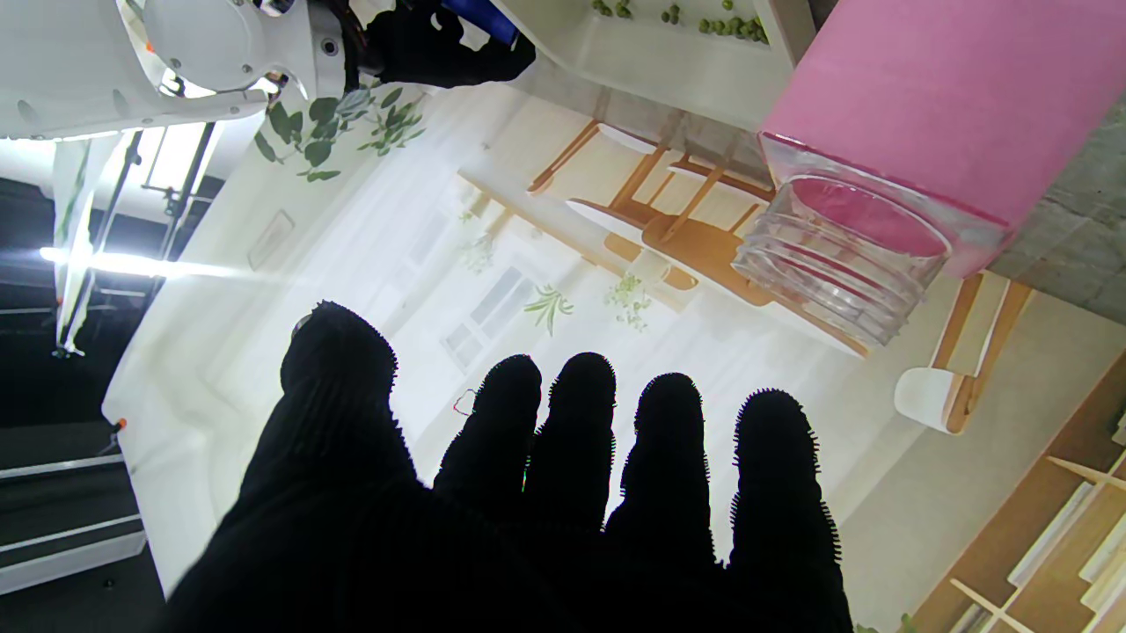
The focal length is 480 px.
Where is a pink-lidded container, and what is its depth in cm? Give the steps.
Pixel: (947, 98)
Edge pixels: (806, 54), (1035, 203)
Apparent span = √((1035 - 806)² + (203 - 54)²) = 273 px
Real span ≈ 5.7 cm
Distance = focal length · real span / apparent span = 480 · 5.7 / 273 = 10.0 cm
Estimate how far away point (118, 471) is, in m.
2.621
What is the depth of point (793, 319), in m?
0.454
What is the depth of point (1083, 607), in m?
0.295
